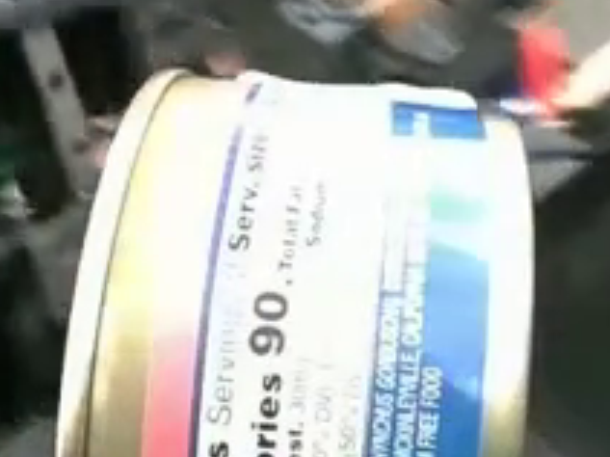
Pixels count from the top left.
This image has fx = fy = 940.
est. distance point (443, 415) to point (88, 154) (millimetres) = 202
more distant: point (88, 154) or point (490, 154) = point (88, 154)
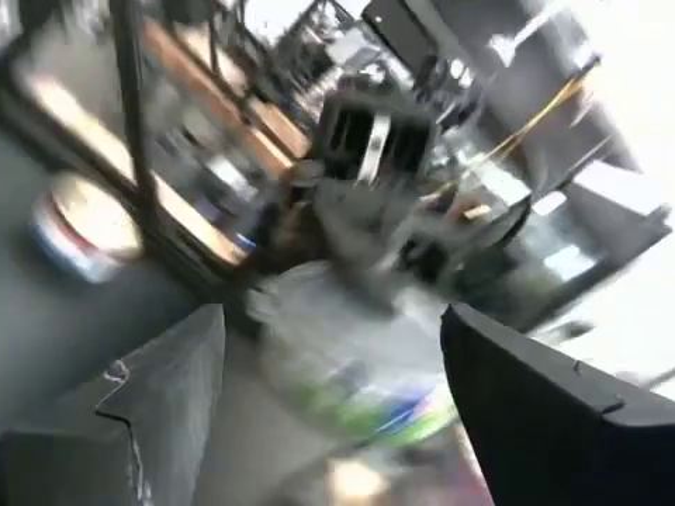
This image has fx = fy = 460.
est. distance point (508, 138) to point (639, 180) (millimetres) = 875
more distant: point (94, 326) or point (508, 138) = point (508, 138)
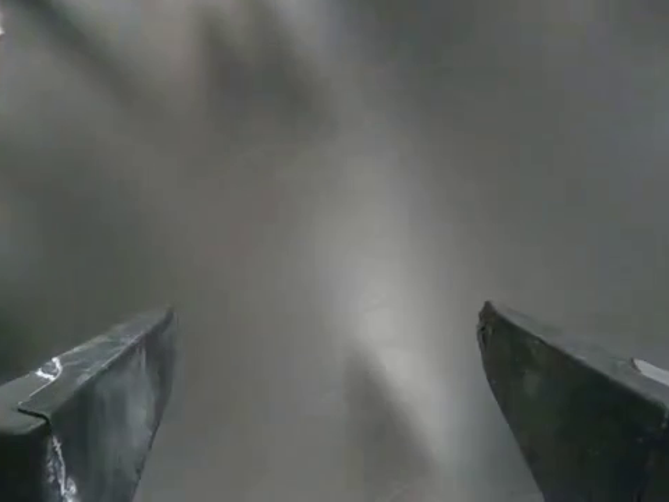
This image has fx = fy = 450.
est. distance point (537, 169) to point (18, 142) (millimetres) = 361
more distant: point (537, 169) or point (462, 31) = point (462, 31)
